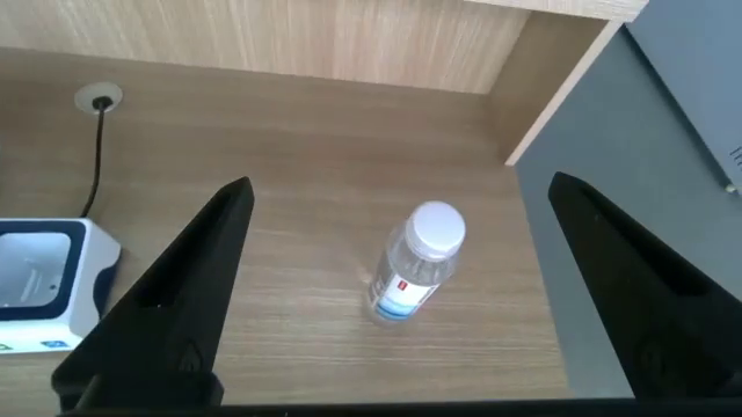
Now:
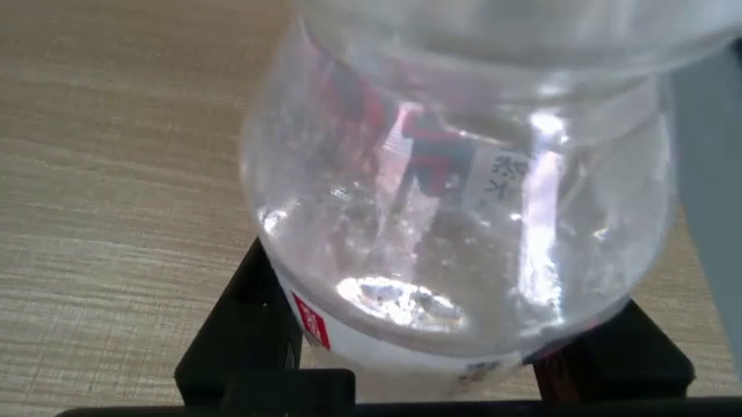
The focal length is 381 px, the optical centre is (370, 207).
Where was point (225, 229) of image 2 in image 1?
[301, 257]
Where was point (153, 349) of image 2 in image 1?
[280, 309]
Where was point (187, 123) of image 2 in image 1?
[275, 207]
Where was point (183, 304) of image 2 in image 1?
[289, 290]
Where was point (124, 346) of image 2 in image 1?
[268, 309]
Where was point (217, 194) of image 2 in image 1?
[295, 240]
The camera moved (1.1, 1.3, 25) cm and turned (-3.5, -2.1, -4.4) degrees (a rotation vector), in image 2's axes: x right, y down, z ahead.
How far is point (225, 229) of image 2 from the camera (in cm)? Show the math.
Match in image 1: (301, 257)
Lens distortion: small
Without the rotation = (301, 257) rotated by (3.5, 2.1, 4.4) degrees = (313, 228)
Shift in x = 313 - 225 = 88 px
Pixels from centre = 313 - 370 = -57 px
Depth = (focal length · move right - pixels from centre · move ahead) / shift = (381 · 1.1 - (-57) · 25) / 88 = (419.1 - (-1425)) / 88 = 1844.1 / 88 = 21.0 cm
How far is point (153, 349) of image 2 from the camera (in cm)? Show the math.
Match in image 1: (280, 309)
Lens distortion: small
Without the rotation = (280, 309) rotated by (3.5, 2.1, 4.4) degrees = (289, 277)
Shift in x = 289 - 153 = 136 px
Pixels from centre = 289 - 370 = -81 px
Depth = (focal length · move right - pixels from centre · move ahead) / shift = (381 · 1.1 - (-81) · 25) / 136 = (419.1 - (-2025)) / 136 = 2444.1 / 136 = 18.0 cm
